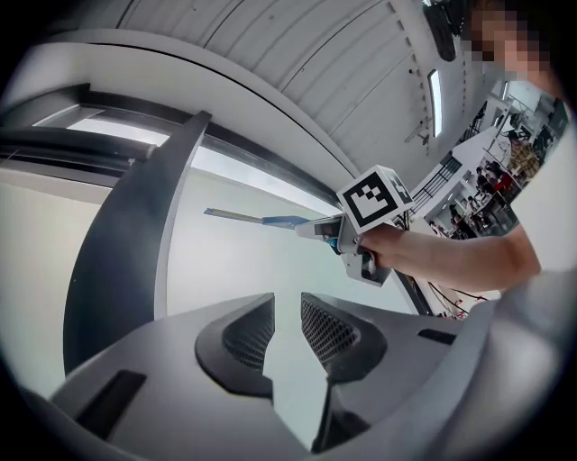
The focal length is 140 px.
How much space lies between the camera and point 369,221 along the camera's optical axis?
15.1cm

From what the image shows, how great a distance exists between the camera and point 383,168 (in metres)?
0.142

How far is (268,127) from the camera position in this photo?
873 millimetres

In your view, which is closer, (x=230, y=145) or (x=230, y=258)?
(x=230, y=258)

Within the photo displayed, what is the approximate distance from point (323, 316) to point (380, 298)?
0.835 meters

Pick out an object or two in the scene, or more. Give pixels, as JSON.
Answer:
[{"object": "squeegee", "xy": [262, 220]}]

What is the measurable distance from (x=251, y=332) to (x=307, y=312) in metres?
0.044

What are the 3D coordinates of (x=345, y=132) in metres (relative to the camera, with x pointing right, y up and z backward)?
(0.713, 1.148, -1.363)

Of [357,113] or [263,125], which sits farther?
[357,113]

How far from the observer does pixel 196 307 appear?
193 millimetres

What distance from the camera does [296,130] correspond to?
37.30 inches

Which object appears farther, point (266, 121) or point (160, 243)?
point (266, 121)

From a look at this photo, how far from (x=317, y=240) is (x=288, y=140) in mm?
874

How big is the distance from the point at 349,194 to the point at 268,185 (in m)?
0.648

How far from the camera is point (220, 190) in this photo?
1.449ft

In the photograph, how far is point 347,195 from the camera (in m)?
0.167

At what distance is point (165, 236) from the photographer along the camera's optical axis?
157 millimetres

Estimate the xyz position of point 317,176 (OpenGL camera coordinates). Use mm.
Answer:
(341, 567, -1402)
